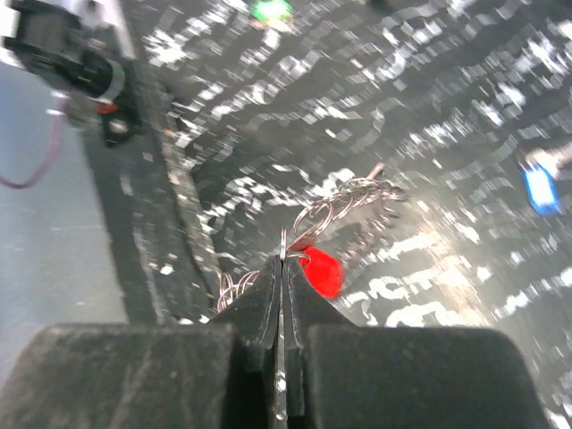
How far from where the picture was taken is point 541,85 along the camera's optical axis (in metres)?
0.359

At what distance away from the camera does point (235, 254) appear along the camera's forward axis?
0.444 m

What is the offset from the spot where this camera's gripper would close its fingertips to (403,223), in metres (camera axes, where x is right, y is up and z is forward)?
(0.130, 0.013, 0.236)

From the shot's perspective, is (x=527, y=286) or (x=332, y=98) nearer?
(x=527, y=286)

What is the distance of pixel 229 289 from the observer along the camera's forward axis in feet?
1.393

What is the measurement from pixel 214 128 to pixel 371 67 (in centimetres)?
21.5

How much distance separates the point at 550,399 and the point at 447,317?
0.112m

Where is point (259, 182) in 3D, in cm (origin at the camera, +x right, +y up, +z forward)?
(-3.4, 4.5, 44.4)

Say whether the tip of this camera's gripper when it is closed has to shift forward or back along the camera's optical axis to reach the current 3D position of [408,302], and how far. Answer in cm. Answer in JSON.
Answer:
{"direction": "forward", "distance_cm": 22.6}

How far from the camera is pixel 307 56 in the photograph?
0.443 metres

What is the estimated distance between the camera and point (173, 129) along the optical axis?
19.46 inches

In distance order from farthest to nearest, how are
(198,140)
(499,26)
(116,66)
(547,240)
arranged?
1. (116,66)
2. (198,140)
3. (499,26)
4. (547,240)

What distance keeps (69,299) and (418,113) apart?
546mm

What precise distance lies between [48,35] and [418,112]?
437 millimetres

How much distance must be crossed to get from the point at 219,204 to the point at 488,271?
32.0 centimetres

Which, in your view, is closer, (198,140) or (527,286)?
(527,286)

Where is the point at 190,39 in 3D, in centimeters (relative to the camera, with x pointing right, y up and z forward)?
(-13.8, 25.7, 50.2)

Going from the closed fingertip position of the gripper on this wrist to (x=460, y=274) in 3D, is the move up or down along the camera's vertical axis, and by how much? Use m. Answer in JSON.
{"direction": "down", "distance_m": 0.039}

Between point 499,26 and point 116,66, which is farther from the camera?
point 116,66

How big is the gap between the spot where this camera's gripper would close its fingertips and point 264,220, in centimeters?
28.8

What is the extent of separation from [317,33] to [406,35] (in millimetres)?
108

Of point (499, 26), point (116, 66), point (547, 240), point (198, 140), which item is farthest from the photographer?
point (116, 66)

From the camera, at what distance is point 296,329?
75 millimetres

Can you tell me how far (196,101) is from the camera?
0.487 meters

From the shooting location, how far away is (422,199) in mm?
382

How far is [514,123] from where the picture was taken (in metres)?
0.363

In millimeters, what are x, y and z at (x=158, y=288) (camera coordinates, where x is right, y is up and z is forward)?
(-173, -95, 473)
